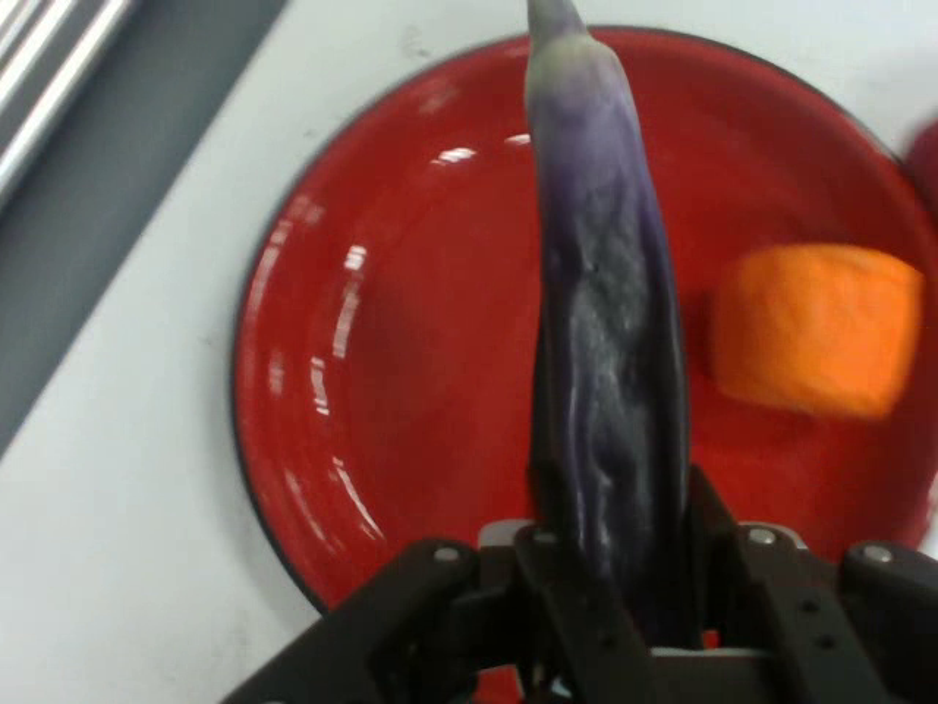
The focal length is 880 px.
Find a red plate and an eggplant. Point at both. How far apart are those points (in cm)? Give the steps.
Red plate: at (389, 316), depth ≈ 33.3 cm
Eggplant: at (610, 385), depth ≈ 16.4 cm
Difference across the image ≈ 6.0 cm
Depth difference = 33.3 - 16.4 = 16.9 cm
Distance = √(difference across the image² + depth difference²) = √(6.0² + 16.9²) = 17.9 cm
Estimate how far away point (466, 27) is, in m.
0.367
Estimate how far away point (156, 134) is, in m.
0.367
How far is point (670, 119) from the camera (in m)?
0.340
